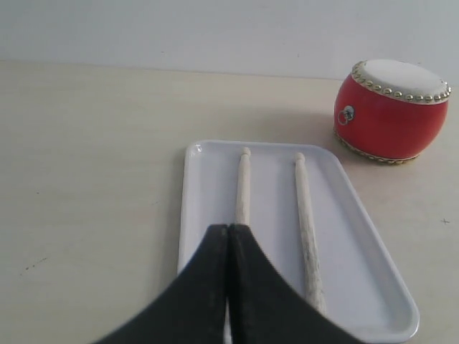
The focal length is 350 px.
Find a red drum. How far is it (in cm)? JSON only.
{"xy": [391, 109], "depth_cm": 42.7}
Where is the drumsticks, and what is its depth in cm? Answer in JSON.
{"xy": [244, 185], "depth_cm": 41.1}
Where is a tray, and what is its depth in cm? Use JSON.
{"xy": [373, 258], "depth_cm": 34.1}
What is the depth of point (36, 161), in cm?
41.0
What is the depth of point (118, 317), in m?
0.272
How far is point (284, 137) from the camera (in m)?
0.506
